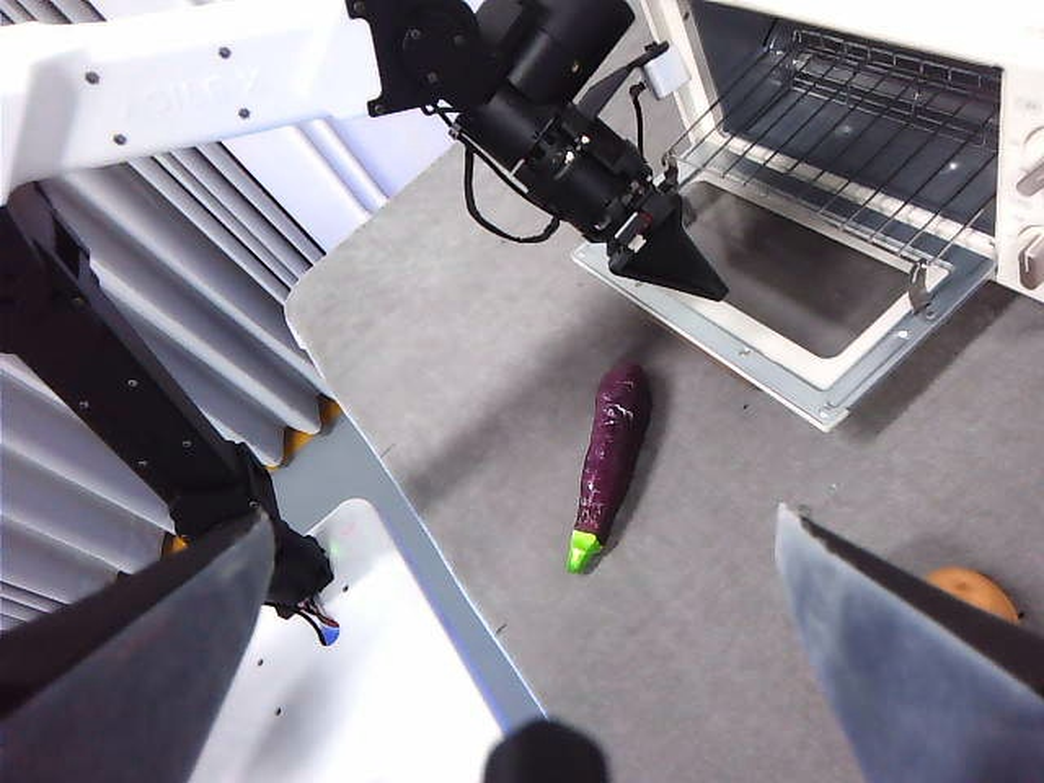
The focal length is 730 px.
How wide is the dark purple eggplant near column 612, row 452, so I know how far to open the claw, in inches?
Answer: Close to 1.6 inches.
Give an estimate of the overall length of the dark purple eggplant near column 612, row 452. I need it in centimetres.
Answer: It's 16.1 centimetres long.
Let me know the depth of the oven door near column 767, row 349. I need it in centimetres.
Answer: About 52.3 centimetres from the camera.
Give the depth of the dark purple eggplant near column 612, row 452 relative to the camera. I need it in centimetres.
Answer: The dark purple eggplant near column 612, row 452 sits about 54.8 centimetres away.
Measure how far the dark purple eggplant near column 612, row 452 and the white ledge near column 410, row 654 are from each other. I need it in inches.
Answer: About 8.7 inches, straight-line.
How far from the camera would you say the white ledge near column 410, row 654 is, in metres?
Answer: 0.565 metres or so.
